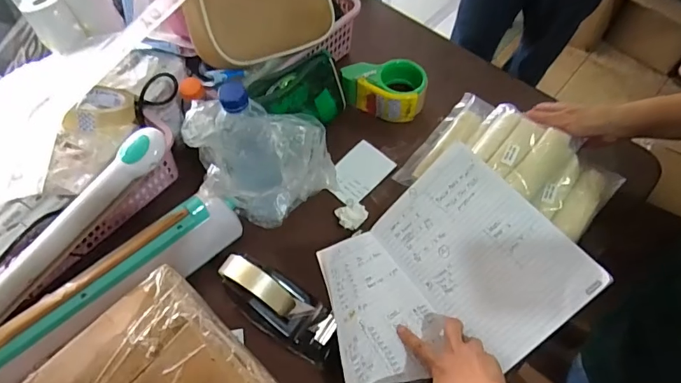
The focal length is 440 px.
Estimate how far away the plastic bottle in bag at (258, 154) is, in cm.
57.8
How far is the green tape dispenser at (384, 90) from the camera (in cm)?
72.7
